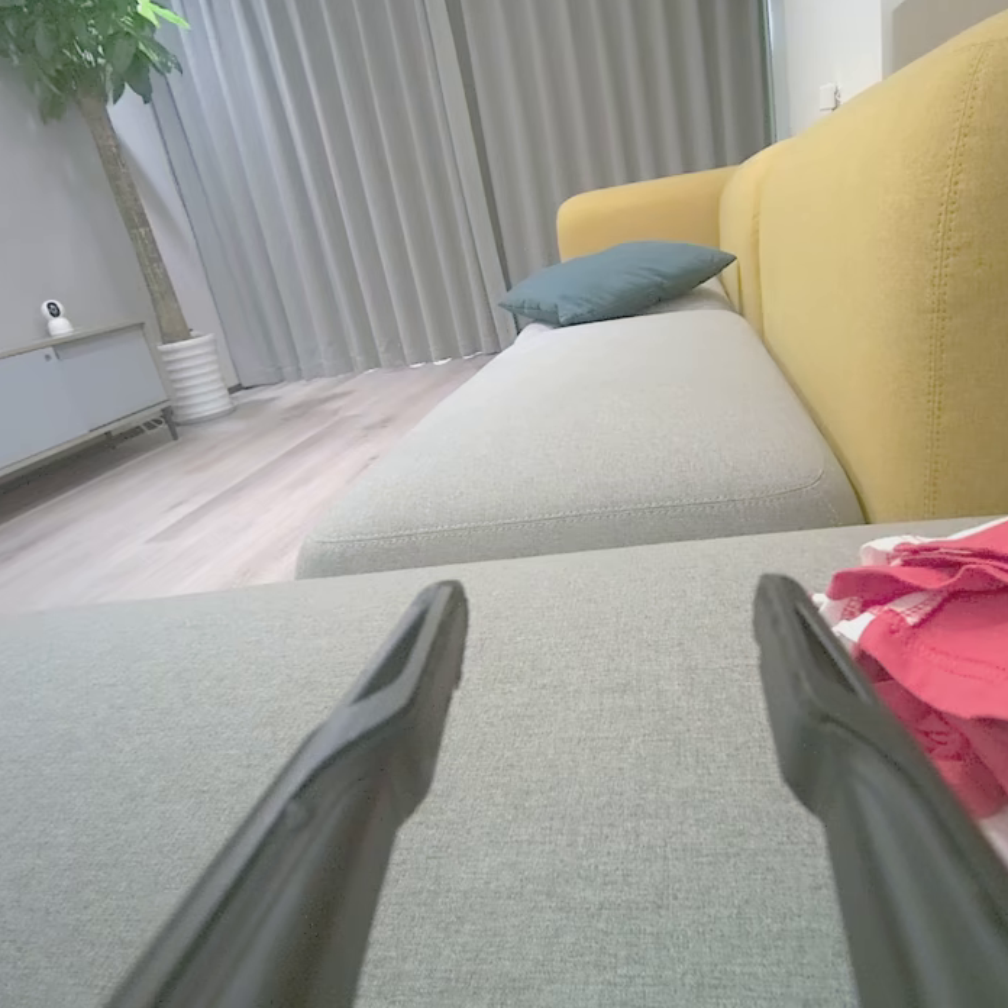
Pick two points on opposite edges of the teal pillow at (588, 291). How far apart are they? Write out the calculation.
Physical size ≈ 53.4 cm
Endpoints: (517, 314), (719, 250)
Apparent size = √((719 - 517)² + (314 - 250)²) = 212 px
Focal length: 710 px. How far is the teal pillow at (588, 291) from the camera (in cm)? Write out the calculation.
Distance from the camera = focal length · physical size / apparent size = 710 · 53.4 / 212 = 178.8 cm
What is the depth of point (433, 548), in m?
0.67
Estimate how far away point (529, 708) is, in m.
0.31
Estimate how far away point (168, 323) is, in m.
3.26
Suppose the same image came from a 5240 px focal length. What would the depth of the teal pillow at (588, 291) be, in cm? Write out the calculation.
Distance from the camera = focal length · physical size / apparent size = 5240 · 53.4 / 212 = 1319.9 cm
